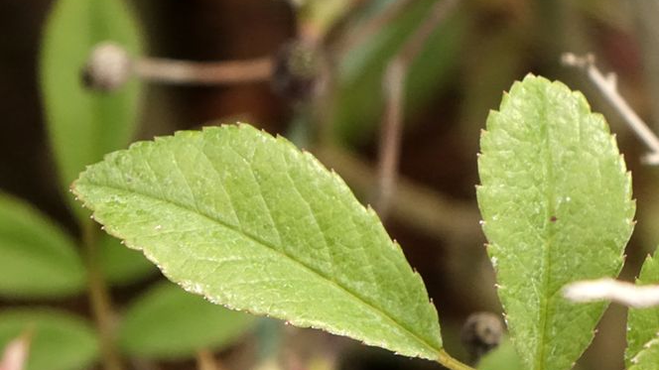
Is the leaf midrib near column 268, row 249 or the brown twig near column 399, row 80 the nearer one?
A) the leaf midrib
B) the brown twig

A

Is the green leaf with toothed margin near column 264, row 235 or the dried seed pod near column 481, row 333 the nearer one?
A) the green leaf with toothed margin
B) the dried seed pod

A

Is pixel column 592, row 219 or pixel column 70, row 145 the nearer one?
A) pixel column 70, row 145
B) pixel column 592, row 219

B

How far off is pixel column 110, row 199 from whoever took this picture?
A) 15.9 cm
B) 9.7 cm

A

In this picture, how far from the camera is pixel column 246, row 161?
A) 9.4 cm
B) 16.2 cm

B

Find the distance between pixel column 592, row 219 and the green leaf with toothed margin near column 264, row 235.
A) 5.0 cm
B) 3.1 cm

B

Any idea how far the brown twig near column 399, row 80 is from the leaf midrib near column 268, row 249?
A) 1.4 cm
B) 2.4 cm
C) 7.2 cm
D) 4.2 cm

C

